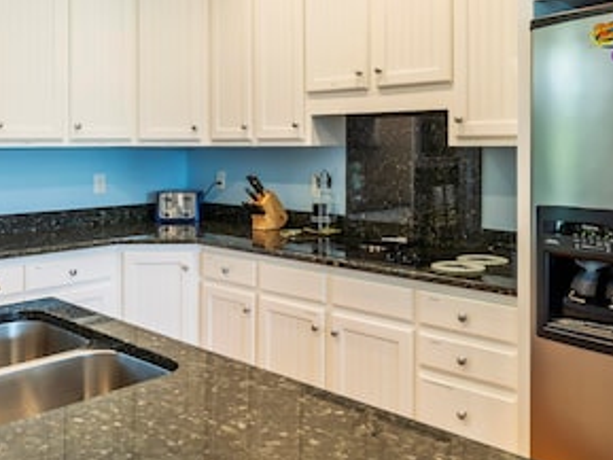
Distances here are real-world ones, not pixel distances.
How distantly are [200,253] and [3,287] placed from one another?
36.3 inches

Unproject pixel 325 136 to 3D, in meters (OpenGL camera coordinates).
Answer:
(0.10, 0.48, -3.43)

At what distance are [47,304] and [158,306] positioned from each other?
1.62 m

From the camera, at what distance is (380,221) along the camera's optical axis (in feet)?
11.3

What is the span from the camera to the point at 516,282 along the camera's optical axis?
2.33 m

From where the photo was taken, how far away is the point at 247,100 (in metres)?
3.61

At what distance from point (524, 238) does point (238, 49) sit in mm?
2058

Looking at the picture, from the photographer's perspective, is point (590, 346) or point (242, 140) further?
point (242, 140)

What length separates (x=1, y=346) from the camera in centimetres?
173

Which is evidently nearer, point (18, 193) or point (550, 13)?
point (550, 13)

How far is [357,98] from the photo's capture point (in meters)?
3.13

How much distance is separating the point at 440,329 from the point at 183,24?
7.48 feet

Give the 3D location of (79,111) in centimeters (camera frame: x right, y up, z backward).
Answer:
(-120, 63, -355)

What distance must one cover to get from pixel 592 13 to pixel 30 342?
1.73m

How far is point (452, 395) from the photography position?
2537 millimetres

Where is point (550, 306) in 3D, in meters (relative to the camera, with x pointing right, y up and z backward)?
(0.72, -0.22, -2.08)

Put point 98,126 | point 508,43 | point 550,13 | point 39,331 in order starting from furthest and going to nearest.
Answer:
point 98,126 > point 508,43 > point 550,13 > point 39,331

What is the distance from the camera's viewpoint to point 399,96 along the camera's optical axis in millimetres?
2953

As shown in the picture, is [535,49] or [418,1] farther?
[418,1]

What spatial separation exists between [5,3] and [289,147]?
1603 millimetres

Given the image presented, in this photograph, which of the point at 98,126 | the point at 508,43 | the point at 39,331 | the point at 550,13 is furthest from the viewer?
the point at 98,126

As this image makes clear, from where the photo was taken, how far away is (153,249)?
348 centimetres

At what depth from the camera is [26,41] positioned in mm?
3305
